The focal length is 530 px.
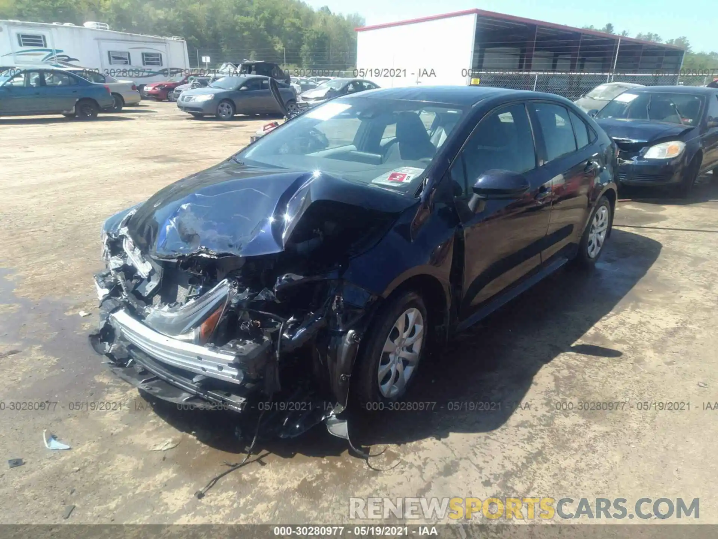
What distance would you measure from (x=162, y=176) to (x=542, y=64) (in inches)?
1409

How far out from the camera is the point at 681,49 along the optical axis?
4091 centimetres

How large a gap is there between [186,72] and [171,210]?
3277 centimetres

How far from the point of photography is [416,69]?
100 ft

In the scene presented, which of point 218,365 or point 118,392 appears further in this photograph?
point 118,392

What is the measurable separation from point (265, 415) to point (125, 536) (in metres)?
0.79

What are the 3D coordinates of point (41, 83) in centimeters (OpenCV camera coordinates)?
(-993, -581, 1647)

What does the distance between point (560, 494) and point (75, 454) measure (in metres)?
2.46

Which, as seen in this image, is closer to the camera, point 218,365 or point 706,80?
point 218,365

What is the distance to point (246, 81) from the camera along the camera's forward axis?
1934cm

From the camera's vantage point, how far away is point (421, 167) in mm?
3229

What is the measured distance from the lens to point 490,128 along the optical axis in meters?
3.55

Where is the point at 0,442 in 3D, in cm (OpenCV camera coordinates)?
(-191, 92, 281)

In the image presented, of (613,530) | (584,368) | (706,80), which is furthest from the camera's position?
(706,80)

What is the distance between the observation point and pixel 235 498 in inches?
97.0

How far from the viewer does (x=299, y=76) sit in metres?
38.8

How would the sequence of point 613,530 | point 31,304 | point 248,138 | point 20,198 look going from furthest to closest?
point 248,138 → point 20,198 → point 31,304 → point 613,530

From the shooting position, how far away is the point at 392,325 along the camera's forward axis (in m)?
2.81

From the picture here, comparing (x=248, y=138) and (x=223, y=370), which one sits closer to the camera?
(x=223, y=370)

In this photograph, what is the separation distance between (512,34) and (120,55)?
23262 mm

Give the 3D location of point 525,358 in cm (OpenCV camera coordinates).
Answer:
(117, 63, 371)

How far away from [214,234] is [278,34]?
6950cm

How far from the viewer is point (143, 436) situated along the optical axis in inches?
113
